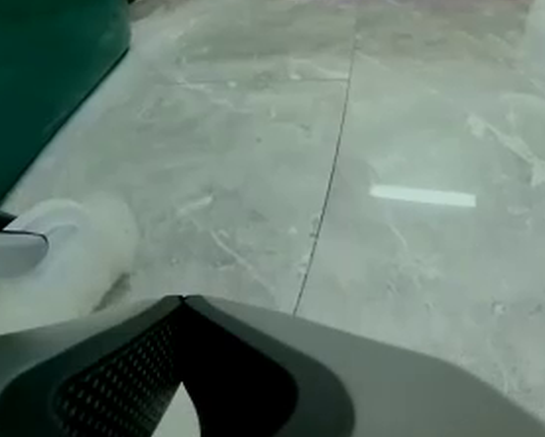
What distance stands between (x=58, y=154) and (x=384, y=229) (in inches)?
17.96

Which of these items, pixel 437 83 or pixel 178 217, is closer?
pixel 178 217

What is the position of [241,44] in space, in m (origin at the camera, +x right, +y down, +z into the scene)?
(-0.045, -0.315, 0.486)

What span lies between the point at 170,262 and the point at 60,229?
10.1cm

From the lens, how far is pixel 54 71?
14.65 inches

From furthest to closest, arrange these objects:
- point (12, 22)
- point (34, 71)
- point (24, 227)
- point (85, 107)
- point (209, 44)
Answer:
point (209, 44), point (85, 107), point (34, 71), point (12, 22), point (24, 227)

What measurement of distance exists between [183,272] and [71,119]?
0.413m

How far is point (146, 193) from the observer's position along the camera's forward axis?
306mm

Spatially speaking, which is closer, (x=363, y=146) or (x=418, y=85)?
(x=363, y=146)

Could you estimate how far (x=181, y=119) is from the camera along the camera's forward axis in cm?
37.9

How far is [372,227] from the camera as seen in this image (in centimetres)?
25.2

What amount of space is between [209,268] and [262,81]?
0.282 meters

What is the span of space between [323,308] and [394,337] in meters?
0.052

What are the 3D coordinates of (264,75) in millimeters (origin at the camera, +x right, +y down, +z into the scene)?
(-4, -206, 409)

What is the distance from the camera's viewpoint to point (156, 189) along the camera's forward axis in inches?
12.16

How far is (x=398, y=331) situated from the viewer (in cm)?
20.5

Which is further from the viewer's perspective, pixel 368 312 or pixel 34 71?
pixel 34 71

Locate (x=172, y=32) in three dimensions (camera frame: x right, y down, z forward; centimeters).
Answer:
(-22.9, -45.4, 61.0)

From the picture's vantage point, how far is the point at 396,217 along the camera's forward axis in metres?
0.253

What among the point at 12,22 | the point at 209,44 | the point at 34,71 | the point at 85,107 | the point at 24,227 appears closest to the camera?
the point at 24,227

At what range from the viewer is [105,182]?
32.8 cm

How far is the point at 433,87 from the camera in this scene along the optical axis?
0.335m

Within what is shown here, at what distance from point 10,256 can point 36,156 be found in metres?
0.319
